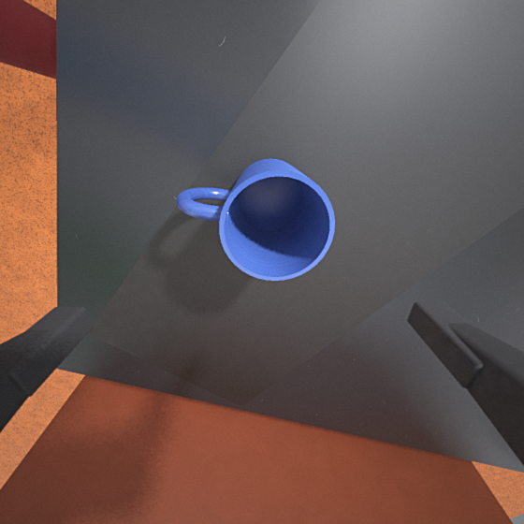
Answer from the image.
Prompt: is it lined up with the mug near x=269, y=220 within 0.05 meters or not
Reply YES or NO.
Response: YES

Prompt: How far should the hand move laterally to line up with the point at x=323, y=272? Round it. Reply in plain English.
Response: 0.08 meters right.

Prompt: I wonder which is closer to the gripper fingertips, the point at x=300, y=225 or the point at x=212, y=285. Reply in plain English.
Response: Looks like the point at x=300, y=225.

